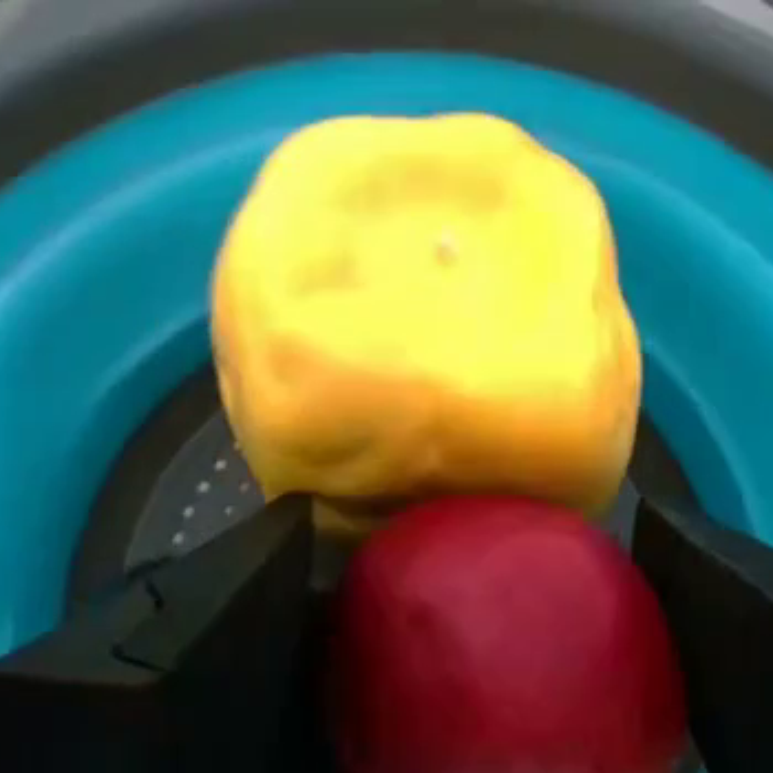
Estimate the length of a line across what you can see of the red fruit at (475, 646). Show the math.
Real size ≈ 4.3 cm
Edge pixels: (332, 646), (672, 646)
Size in the image = 672 - 332 = 340 px
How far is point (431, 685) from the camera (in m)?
0.082
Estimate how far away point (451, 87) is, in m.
0.143
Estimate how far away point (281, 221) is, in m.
0.099
